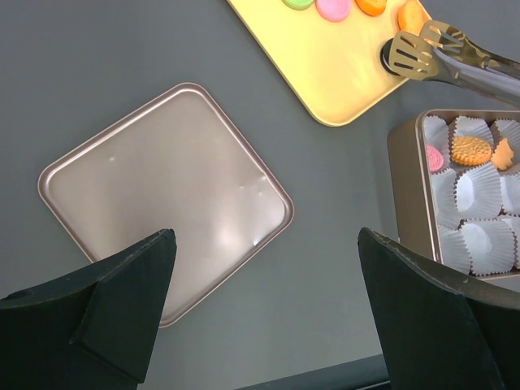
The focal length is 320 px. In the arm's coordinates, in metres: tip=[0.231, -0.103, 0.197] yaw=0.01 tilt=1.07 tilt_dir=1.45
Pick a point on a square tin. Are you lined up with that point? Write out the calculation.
Square tin: at (404, 187)
Where the gripper would land if lowered vertically: (226, 247)
Gap right in the picture ≈ 0.196 m
Gap up in the picture ≈ 0.066 m
Picture right, in the arm's axes = (cos(yaw), sin(yaw)) = (cos(0.01), sin(0.01)) = (1.000, 0.010)
Picture up, in the arm's axes = (-sin(yaw), cos(yaw)) = (-0.010, 1.000)
Move = gap right × picture right + gap up × picture up = 0.196 × (1.000, 0.010) + 0.066 × (-0.010, 1.000) = (0.195, 0.068) m
New position = tip + move = (0.231, -0.103) + (0.195, 0.068) = (0.426, -0.035) m
Distance to move = √(0.195² + 0.068²) = 0.207 m
Lined up (within 0.02 m)? 0.207 ≥ 0.02, so no
